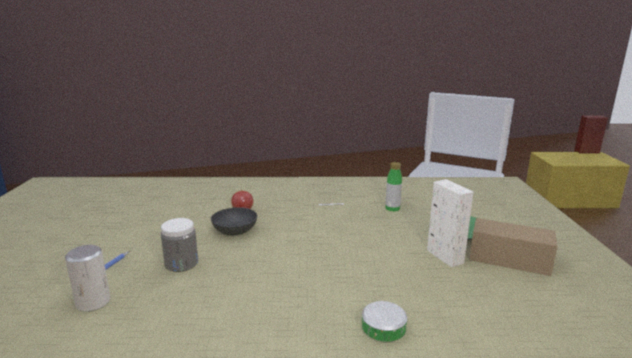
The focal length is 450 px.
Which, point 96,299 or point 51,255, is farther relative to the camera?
point 51,255

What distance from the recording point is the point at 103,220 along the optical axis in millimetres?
1307

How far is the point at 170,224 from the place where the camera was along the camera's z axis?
104.1 cm

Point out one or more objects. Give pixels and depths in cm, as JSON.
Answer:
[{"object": "can", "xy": [87, 277], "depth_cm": 87.9}, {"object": "box", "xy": [513, 246], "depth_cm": 104.7}, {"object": "bowl", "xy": [234, 219], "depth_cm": 128.5}, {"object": "bottle", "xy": [393, 188], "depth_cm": 134.7}]

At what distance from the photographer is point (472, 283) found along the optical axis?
1009 mm

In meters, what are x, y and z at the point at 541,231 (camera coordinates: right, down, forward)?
(0.541, 0.125, 1.077)

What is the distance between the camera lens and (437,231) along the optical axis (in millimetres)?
1097

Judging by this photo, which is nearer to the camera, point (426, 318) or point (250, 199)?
point (426, 318)

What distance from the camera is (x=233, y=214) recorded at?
1289 millimetres

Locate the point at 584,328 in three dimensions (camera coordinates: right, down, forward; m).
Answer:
(0.517, 0.289, 0.863)

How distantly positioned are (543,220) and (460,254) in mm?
409

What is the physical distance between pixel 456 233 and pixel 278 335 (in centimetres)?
47.6

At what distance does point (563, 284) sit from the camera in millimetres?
1004

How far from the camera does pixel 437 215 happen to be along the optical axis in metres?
1.088

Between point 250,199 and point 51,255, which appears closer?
point 51,255

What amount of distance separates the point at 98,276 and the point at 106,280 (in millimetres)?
30

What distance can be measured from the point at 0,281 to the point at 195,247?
43.5cm

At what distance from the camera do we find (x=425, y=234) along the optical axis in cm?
123.2
